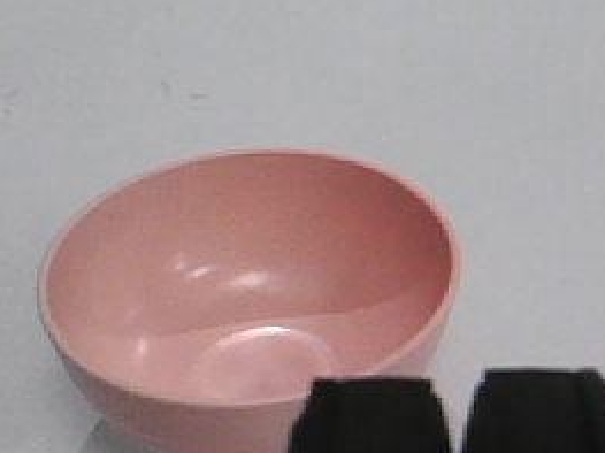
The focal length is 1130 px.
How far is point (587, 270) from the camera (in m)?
0.463
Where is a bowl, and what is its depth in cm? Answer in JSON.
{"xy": [224, 281], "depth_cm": 40.4}
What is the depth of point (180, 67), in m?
0.601
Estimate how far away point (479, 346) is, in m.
0.421
